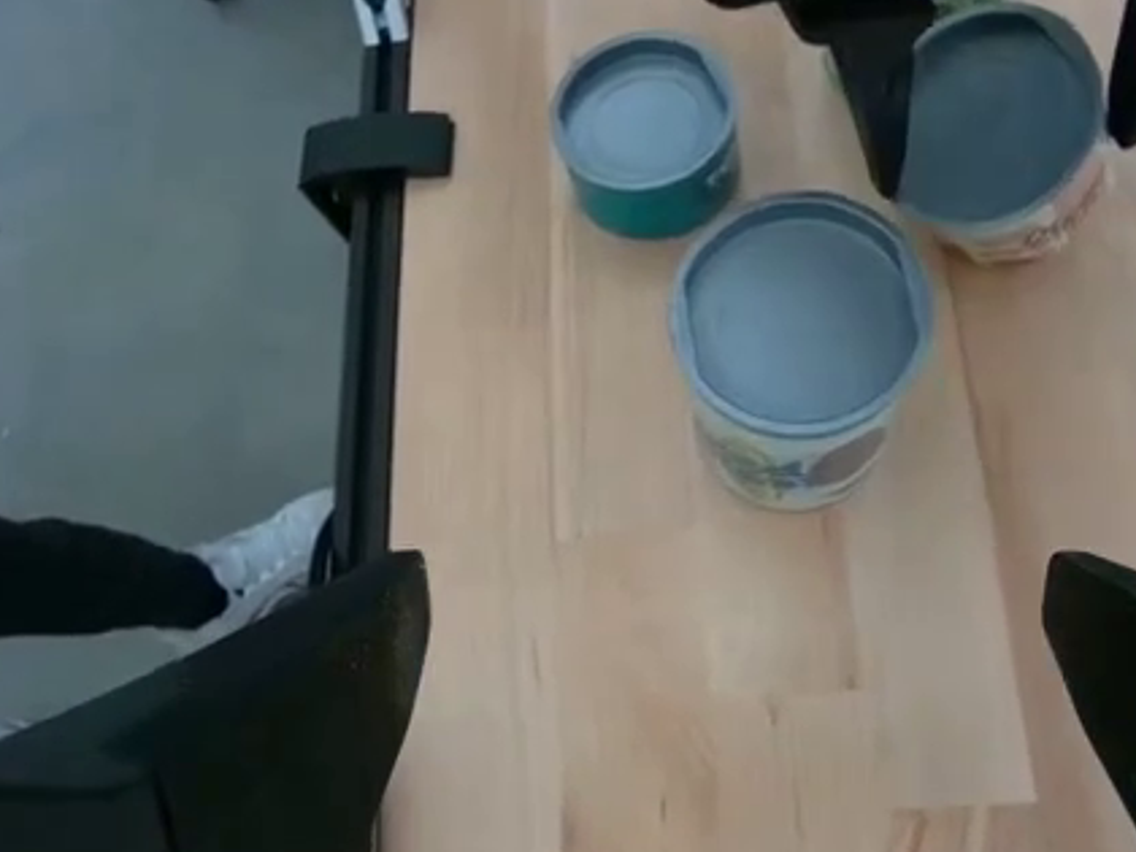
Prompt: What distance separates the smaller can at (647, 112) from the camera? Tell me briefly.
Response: Roughly 30.3 centimeters.

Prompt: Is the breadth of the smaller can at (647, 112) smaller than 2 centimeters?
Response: No

